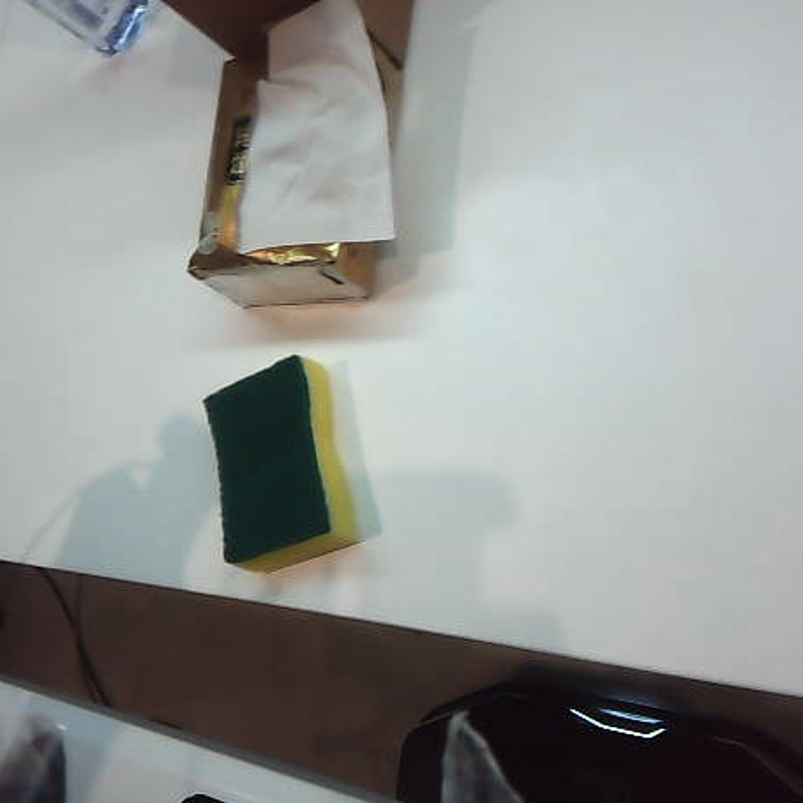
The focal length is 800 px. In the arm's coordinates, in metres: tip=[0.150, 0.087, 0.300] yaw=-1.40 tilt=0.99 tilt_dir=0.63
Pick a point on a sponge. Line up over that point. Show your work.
Sponge: at (288, 463)
Spot straight below the gripper: (716, 698)
Error right in the picture ≈ -0.192 m
Error up in the picture ≈ 0.112 m
Picture right, in the arm's axes = (cos(yaw), sin(yaw)) = (cos(-1.40), sin(-1.40)) = (0.170, -0.985)
Picture up, in the arm's axes = (-sin(yaw), cos(yaw)) = (0.985, 0.170)
Move = error right * picture right + error up * picture up = -0.192 * (0.170, -0.985) + 0.112 * (0.985, 0.170) = (0.078, 0.208) m
New position = tip + move = (0.150, 0.087) + (0.078, 0.208) = (0.228, 0.295) m
Length of the move = sqrt(0.078^2 + 0.208^2) = 0.222 m
Lined up already (within 0.02 m)? 0.222 >= 0.02, so no
